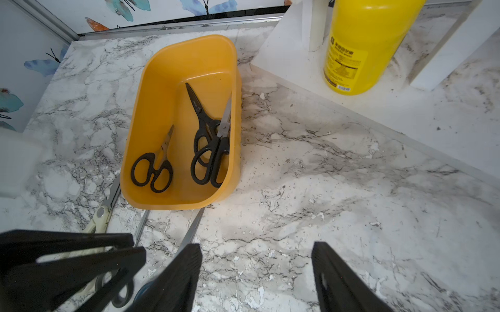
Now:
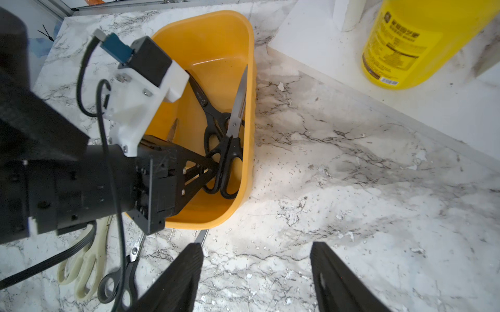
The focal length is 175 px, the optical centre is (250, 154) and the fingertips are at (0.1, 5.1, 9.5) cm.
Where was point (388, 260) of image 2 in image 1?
[353, 234]
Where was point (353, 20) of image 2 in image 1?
[317, 43]
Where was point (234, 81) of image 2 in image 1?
[223, 92]
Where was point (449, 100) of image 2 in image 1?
[391, 102]
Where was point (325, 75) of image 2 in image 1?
[296, 85]
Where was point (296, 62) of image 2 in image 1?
[274, 75]
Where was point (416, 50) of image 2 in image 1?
[355, 63]
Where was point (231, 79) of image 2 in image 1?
[220, 91]
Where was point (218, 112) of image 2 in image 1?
[209, 118]
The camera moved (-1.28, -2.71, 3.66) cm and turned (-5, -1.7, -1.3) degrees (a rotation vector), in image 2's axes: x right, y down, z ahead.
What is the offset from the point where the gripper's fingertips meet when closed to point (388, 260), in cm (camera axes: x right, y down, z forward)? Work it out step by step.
In image 1: (353, 234)
Lens distortion: small
With the camera's turn undone = (353, 234) rotated by (5, 1.7, 1.3) degrees = (355, 220)
Disparity in y = 220 - 260 = -40 px
Pixels from centre = 220 - 154 = 66 px
Depth = (focal length · move down - pixels from centre · move ahead) / disparity = (175 · (-2.71) - 66 · 3.66) / (-40) = (-474.25 - 241.56) / (-40) = -715.81 / (-40) = 17.9 cm
Right of the camera ≈ 14.1 cm
Down from the camera ≈ 10.1 cm
Offset = (right, down, depth) - fingertips = (14.1, 10.1, 17.9) - (0.1, 5.1, 9.5) = (14.0, 5.0, 8.4) cm
Between the fingers? no
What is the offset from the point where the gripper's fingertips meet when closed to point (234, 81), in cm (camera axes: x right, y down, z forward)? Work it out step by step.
In image 1: (223, 92)
Lens distortion: small
With the camera's turn undone = (223, 92) rotated by (5, 1.7, 1.3) degrees = (229, 74)
Disparity in y = 74 - 81 = -7 px, too small to triangulate
Estimated depth ≈ 26.3 cm
Right of the camera ≈ -2.5 cm
Down from the camera ≈ -10.3 cm
Offset = (right, down, depth) - fingertips = (-2.5, -10.3, 26.3) - (0.1, 5.1, 9.5) = (-2.6, -15.4, 16.8) cm
Between the fingers? no
